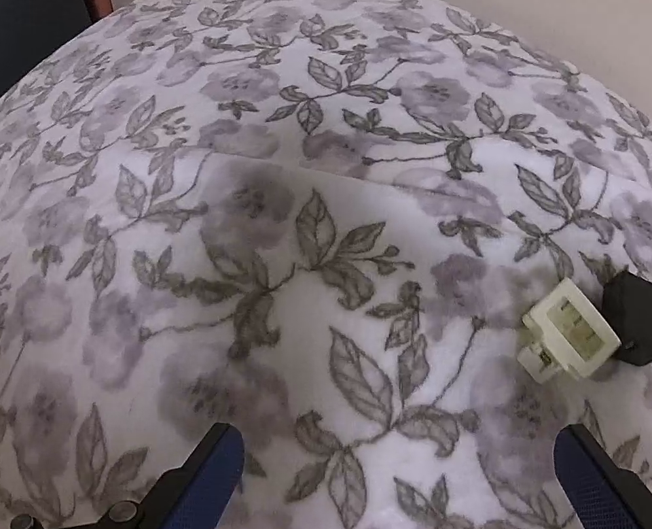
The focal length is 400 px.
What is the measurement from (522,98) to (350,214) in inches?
8.48

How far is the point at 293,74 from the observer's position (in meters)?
0.339

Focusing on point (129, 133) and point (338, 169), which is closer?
point (338, 169)

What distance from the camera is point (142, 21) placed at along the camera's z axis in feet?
1.425

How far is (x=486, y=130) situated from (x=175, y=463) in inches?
12.67

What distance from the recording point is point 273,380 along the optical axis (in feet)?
0.690

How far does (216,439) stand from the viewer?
99 millimetres

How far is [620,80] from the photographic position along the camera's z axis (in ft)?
1.093

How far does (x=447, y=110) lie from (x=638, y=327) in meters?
0.224

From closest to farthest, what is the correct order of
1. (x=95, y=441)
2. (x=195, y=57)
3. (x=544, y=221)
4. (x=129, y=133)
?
(x=95, y=441) → (x=544, y=221) → (x=129, y=133) → (x=195, y=57)

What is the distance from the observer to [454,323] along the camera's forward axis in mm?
222

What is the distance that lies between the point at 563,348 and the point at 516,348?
0.101 feet

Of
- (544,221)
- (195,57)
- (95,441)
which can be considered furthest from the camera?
(195,57)

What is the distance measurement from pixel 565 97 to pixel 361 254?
0.279m

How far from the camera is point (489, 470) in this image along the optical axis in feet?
0.591

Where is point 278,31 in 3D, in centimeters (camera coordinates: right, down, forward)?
(-6.1, -25.1, 38.2)

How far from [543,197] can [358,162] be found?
139 mm

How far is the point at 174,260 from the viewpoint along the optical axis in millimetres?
249

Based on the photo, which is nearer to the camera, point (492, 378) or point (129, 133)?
point (492, 378)

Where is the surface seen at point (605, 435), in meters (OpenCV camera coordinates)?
(0.165, 0.100, 0.181)

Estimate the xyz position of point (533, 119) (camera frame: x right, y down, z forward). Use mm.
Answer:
(176, -135, 307)

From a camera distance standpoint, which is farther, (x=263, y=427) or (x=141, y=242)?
(x=141, y=242)

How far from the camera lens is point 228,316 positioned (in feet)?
0.751
